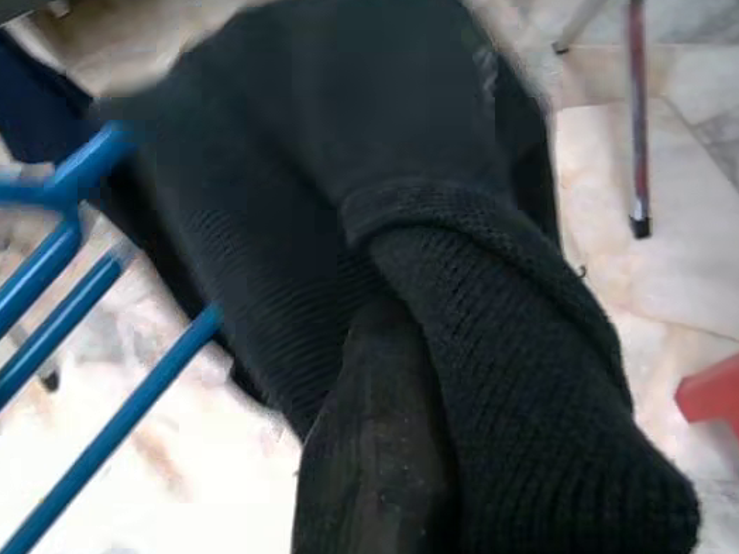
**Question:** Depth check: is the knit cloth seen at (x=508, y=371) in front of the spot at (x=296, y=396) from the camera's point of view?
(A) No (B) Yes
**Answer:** B

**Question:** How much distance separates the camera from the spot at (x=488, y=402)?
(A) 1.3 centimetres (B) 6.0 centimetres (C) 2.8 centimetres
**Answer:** B

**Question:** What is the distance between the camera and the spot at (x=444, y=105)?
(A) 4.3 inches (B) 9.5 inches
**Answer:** A

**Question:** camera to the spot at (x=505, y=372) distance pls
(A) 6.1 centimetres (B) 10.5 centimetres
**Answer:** A

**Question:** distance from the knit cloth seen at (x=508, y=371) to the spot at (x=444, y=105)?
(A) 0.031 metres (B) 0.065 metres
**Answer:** B

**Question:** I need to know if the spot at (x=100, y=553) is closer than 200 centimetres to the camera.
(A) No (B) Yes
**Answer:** B

